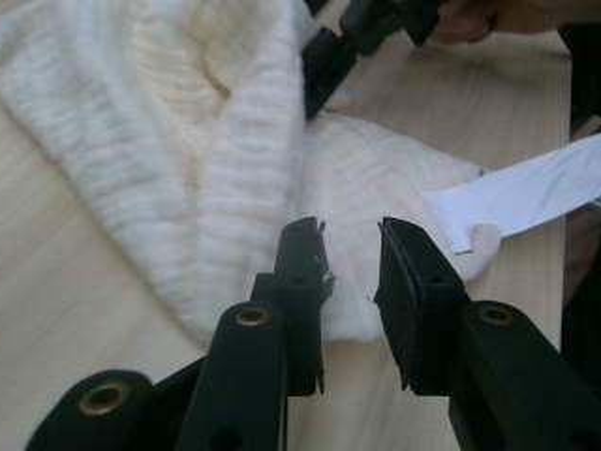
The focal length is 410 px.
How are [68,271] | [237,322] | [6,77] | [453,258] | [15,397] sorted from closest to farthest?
[237,322] → [15,397] → [68,271] → [453,258] → [6,77]

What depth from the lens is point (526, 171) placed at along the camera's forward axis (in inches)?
7.37

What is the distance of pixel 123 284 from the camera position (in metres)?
0.145

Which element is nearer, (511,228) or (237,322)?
(237,322)

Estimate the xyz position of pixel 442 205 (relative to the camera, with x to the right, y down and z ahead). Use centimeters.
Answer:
(6.4, -0.9, 18.1)

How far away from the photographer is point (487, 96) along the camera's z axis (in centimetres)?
25.0

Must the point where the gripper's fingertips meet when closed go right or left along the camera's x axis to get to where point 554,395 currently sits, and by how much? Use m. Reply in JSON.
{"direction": "right", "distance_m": 0.021}

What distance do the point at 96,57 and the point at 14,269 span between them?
3.88 inches

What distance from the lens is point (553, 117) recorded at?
0.250 m

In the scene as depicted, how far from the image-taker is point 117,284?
0.473ft

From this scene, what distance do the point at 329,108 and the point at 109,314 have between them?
0.143 metres

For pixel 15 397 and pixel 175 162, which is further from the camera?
pixel 175 162

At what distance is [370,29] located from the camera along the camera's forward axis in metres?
0.164

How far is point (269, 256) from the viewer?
13.1 cm

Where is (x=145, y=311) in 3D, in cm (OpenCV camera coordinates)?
(-5.3, 2.9, 14.1)

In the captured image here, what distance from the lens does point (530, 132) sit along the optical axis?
237mm

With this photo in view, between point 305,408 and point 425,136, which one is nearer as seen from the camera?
point 305,408

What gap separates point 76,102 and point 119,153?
0.128 feet

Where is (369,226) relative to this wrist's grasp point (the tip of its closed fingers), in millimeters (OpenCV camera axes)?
(16, -7, 56)

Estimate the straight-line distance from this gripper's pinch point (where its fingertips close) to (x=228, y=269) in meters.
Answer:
0.036

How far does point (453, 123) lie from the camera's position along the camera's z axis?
0.753ft

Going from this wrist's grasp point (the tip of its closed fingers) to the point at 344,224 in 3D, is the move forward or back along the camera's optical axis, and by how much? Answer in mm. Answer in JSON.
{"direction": "forward", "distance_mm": 56}

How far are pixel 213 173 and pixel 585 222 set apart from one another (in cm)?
28.2

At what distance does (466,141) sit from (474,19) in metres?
0.065

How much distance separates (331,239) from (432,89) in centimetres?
13.7

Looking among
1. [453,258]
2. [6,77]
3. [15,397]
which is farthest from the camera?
[6,77]

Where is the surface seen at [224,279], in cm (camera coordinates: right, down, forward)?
(-2.3, 1.6, 12.3)
